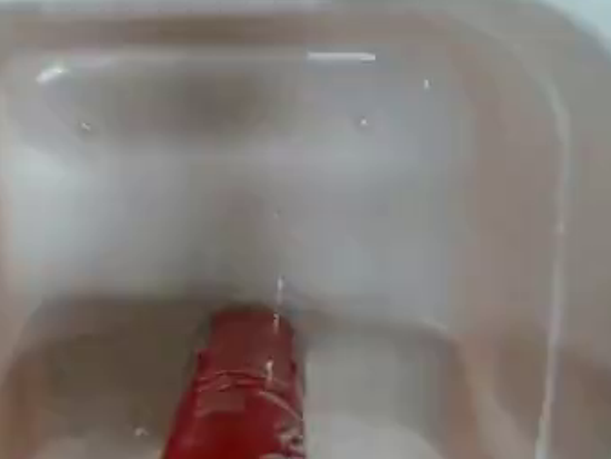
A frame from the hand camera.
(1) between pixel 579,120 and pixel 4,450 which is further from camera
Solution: pixel 4,450
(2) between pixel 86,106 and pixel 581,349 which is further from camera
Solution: pixel 86,106
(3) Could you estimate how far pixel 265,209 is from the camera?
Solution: 11.5 inches
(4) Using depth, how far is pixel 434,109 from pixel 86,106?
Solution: 5.4 inches
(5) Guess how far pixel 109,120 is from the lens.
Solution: 11.0 inches
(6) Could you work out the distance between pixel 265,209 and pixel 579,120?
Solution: 5.5 inches
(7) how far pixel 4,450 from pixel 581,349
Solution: 9.7 inches
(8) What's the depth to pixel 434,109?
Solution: 10.9 inches
